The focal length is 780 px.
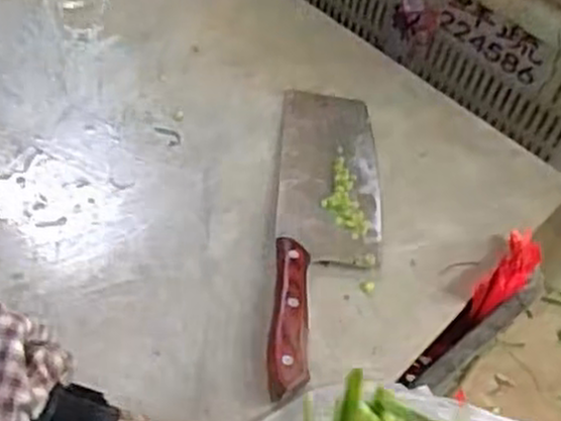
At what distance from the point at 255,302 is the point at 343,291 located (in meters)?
0.067

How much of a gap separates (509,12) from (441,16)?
0.286ft

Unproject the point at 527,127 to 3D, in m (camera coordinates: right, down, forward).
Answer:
(0.255, -0.085, 0.813)

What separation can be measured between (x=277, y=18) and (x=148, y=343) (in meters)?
0.355

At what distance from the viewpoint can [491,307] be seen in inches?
21.90

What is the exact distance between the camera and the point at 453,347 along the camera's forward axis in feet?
1.798

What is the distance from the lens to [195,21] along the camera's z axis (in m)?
0.708

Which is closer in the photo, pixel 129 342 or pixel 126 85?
pixel 129 342

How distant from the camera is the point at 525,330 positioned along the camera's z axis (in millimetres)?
917

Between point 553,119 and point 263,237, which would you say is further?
point 553,119

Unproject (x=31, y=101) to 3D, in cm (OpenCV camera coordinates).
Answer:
(-20.2, -8.8, 63.2)

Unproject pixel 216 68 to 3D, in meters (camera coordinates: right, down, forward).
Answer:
(-0.056, -0.123, 0.679)

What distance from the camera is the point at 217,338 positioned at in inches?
20.29

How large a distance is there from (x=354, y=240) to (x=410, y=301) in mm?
60

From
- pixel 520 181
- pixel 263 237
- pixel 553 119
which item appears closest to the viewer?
pixel 263 237

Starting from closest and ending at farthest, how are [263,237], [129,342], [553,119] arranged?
[129,342] → [263,237] → [553,119]

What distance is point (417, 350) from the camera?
531 millimetres

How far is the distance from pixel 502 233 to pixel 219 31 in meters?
0.306

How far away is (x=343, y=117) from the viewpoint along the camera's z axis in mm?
661

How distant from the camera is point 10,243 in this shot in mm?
550

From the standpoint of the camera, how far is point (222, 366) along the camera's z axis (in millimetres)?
503

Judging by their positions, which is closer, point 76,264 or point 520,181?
point 76,264

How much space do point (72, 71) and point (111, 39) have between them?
0.052 meters
